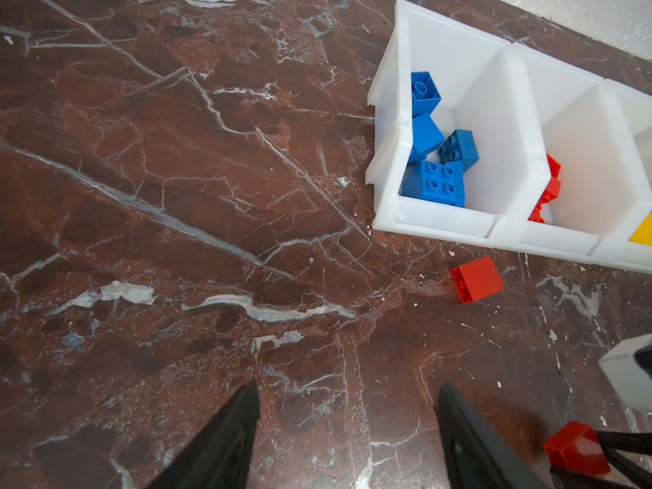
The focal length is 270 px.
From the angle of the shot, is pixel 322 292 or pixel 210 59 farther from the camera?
pixel 210 59

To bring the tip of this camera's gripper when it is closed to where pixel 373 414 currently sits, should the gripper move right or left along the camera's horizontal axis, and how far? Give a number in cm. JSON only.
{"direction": "right", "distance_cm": 2.9}

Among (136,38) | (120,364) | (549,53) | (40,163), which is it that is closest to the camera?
(120,364)

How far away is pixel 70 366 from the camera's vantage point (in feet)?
0.595

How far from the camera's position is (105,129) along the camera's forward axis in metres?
0.229

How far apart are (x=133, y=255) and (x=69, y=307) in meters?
0.044

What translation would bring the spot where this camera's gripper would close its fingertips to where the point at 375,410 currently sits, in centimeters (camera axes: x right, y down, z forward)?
(3.1, 6.7, 11.2)

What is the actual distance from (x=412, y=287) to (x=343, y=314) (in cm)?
6.8

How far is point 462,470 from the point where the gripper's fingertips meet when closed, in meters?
0.038

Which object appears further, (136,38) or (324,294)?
(136,38)

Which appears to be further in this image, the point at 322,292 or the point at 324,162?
the point at 324,162

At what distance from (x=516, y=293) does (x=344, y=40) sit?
320mm

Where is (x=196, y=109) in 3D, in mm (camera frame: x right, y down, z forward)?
(-112, -110, 250)

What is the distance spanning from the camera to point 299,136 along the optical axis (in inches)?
10.38

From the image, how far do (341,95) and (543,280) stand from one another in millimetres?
280

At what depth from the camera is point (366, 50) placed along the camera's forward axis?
318 millimetres

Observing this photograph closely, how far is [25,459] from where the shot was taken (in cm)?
16.6

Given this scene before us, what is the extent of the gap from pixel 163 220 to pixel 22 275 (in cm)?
8.3

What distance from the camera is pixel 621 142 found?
243 millimetres

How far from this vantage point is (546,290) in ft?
0.886

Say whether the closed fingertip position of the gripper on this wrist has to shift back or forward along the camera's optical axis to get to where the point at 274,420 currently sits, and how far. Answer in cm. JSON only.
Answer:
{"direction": "forward", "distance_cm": 9.8}

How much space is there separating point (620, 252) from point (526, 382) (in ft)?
0.521

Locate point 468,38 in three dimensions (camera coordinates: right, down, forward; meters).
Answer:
(0.133, -0.179, 0.244)

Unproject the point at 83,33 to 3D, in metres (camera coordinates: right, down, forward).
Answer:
(-0.204, -0.168, 0.250)

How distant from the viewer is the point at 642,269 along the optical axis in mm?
265

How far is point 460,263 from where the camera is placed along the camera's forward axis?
0.258 meters

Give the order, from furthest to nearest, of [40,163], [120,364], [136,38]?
[136,38]
[40,163]
[120,364]
